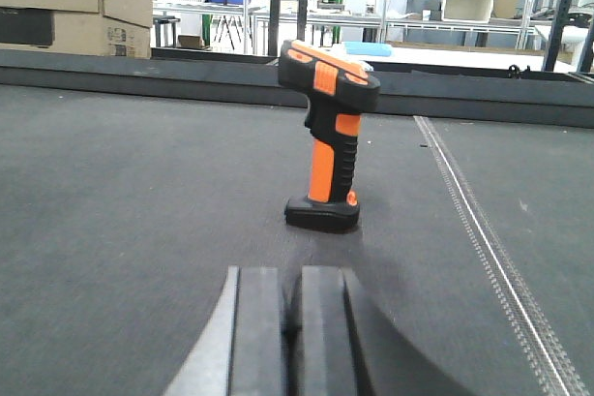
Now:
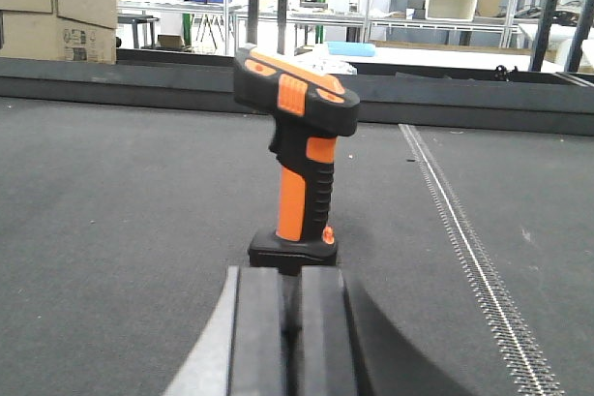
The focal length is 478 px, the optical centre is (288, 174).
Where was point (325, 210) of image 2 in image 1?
[350, 176]
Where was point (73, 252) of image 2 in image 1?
[139, 210]
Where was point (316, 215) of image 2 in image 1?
[342, 180]
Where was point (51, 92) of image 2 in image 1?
[97, 84]
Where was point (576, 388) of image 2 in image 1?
[553, 312]
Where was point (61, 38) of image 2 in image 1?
[105, 35]
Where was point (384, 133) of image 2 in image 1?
[400, 123]
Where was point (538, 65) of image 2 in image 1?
[551, 65]
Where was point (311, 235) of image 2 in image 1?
[337, 197]
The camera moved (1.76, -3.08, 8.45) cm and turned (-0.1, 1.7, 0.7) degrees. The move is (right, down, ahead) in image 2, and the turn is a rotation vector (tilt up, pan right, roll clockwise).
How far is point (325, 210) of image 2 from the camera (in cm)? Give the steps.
In image 1: (350, 176)
Lens distortion: small
Without the rotation = (350, 176) rotated by (0.1, -1.7, -0.7) degrees = (336, 174)
Disparity in y = 174 - 210 = -36 px
Pixels from centre = 174 - 174 = 0 px
Depth = (focal length × move down - pixels from centre × move ahead) / disparity = (478 × (-3.08) - 0 × 8.45) / (-36) = (-1472.24 - 0) / (-36) = -1472.24 / (-36) = 40.9 cm
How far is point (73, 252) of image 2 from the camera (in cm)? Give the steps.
In image 1: (139, 210)
Lens distortion: small
Without the rotation = (139, 210) rotated by (0.1, -1.7, -0.7) degrees = (124, 211)
Disparity in x = 124 - 73 = 51 px
Pixels from centre = 124 - 288 = -164 px
Depth = (focal length × move right - pixels from centre × move ahead) / disparity = (478 × 1.76 - (-164) × 8.45) / 51 = (841.28 - (-1385.8)) / 51 = 2227.08 / 51 = 43.7 cm
